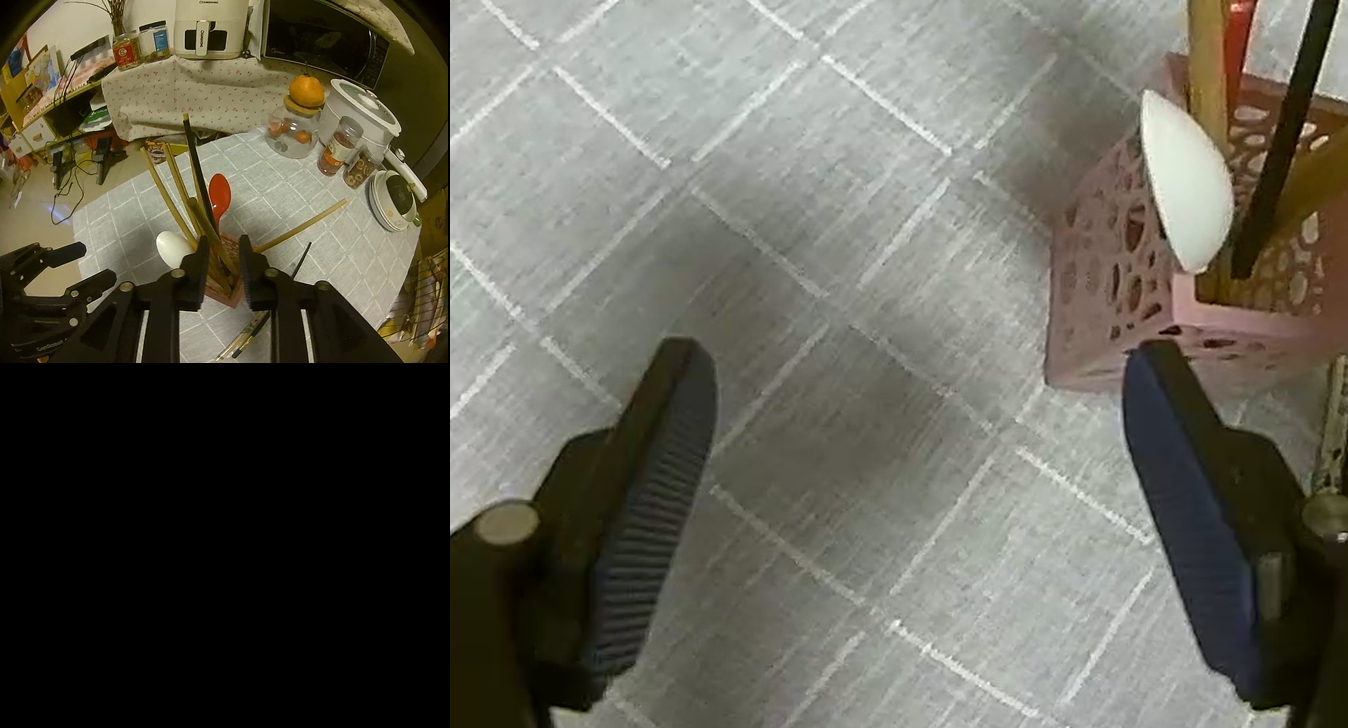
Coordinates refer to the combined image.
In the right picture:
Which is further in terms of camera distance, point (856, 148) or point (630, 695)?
point (856, 148)

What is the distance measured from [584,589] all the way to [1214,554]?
65 mm

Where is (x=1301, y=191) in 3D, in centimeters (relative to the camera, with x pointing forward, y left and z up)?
(21.7, -11.5, 4.4)

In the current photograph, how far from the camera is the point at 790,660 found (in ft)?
0.813

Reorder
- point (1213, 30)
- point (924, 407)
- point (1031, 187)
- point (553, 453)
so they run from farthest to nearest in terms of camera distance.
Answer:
point (1031, 187) → point (924, 407) → point (553, 453) → point (1213, 30)

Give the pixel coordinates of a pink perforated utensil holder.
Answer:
(1228,272)

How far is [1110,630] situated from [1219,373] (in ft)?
0.311

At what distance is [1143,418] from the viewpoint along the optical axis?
0.114 meters

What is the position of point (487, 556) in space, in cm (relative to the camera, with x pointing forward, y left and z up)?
(7.7, 4.1, -2.2)

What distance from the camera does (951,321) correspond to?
28.0 cm

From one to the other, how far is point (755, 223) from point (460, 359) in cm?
10.8

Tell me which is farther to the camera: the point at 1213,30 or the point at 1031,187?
the point at 1031,187

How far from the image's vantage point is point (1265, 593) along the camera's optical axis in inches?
3.03

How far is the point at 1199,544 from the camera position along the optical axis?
9.1 cm

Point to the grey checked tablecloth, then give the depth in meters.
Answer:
(708, 163), 0.273 meters

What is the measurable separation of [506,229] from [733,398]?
0.093m

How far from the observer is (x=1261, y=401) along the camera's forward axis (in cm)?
29.9

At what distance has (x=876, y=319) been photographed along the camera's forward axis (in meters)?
0.275

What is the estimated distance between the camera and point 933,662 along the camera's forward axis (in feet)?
0.842
